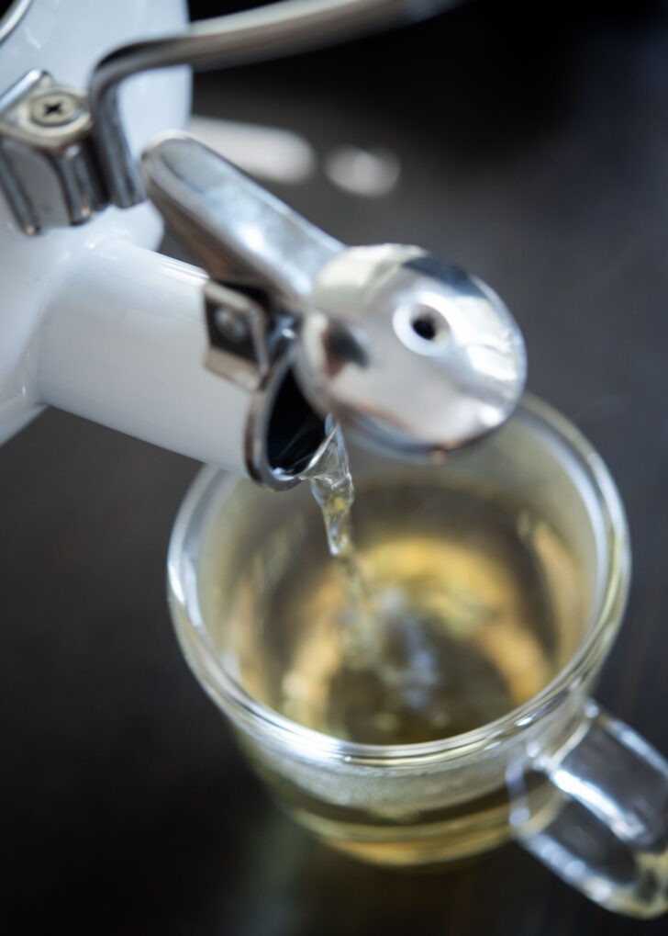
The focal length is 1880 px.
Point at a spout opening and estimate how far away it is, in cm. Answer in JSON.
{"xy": [283, 433], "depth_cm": 27.3}
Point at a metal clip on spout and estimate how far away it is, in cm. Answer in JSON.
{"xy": [335, 323], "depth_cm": 24.1}
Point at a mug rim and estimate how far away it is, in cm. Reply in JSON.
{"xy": [426, 749], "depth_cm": 31.5}
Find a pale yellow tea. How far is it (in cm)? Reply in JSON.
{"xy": [406, 616], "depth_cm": 38.0}
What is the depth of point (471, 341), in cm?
24.2
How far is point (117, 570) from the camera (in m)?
0.40
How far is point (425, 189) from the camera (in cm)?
45.8
